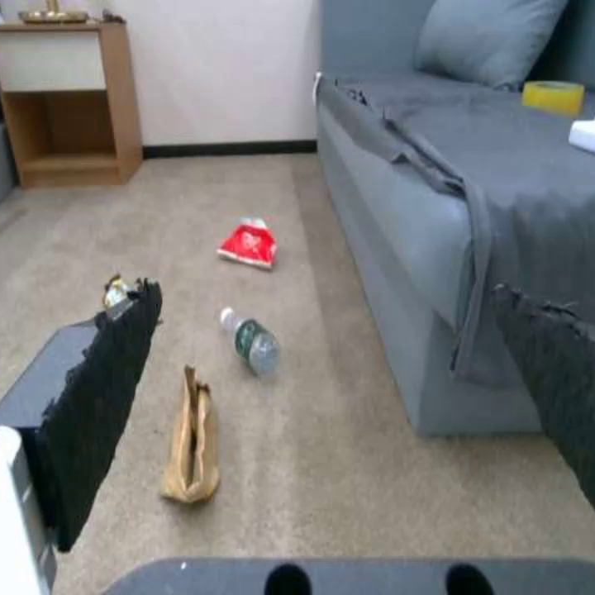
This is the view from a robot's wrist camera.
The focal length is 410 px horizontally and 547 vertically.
Question: Longest visible extent of the bottle? Give it in cm. No need to be exact. Say it as you would aloud.
Answer: sixteen centimetres

Question: whats closer to the camera the bottle or the brown paper
Answer: the brown paper

